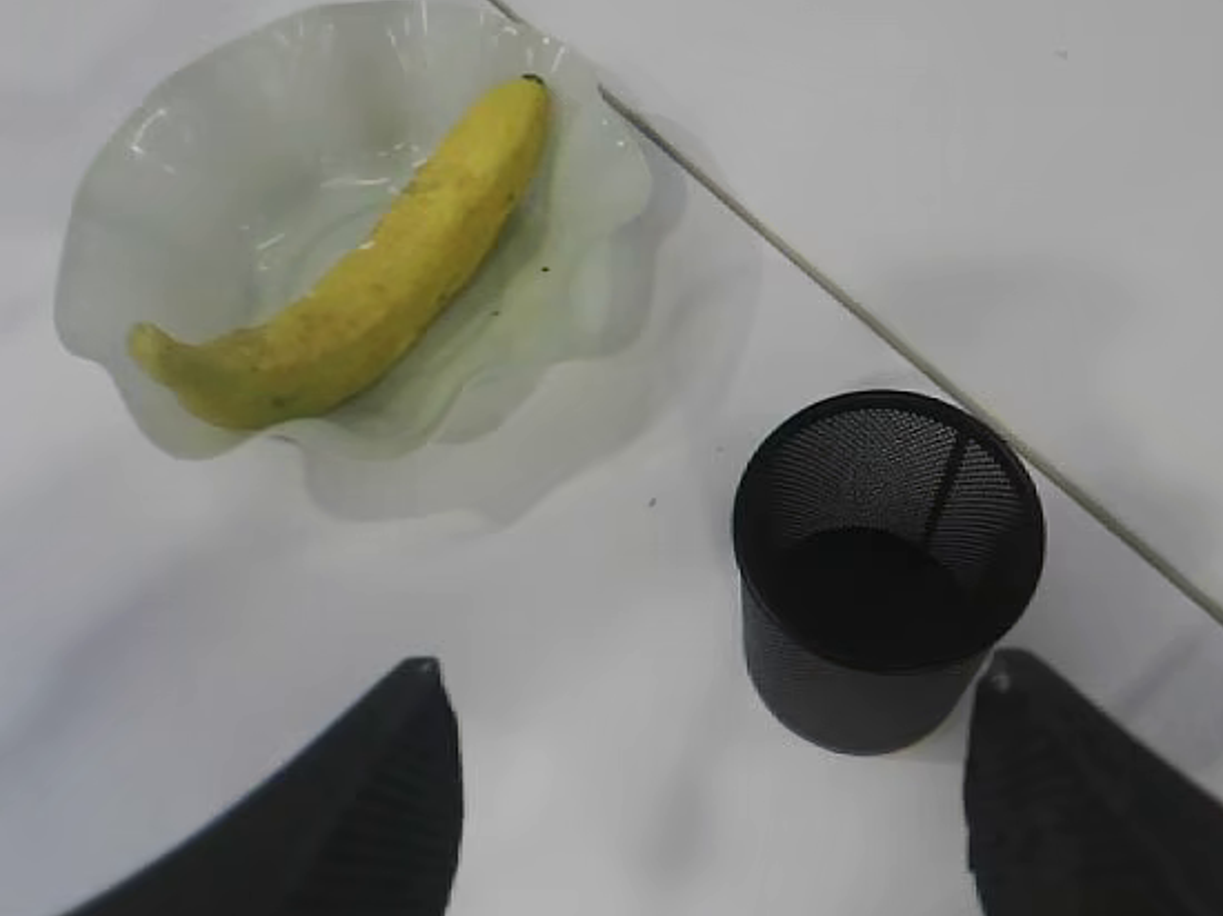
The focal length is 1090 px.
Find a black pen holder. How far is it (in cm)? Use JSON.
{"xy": [890, 568], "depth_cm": 38.8}
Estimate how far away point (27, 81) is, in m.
0.536
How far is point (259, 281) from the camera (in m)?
0.466
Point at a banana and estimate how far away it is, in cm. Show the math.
Location: (359, 276)
Opposite edges: (181, 404), (537, 167)
Span in pixels = √((537 - 181)² + (404 - 167)²) = 428 px
True span ≈ 16.9 cm
Depth = focal length × true span / span in pixels = 1090 × 16.9 / 428 = 43.0 cm
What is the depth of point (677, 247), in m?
0.469
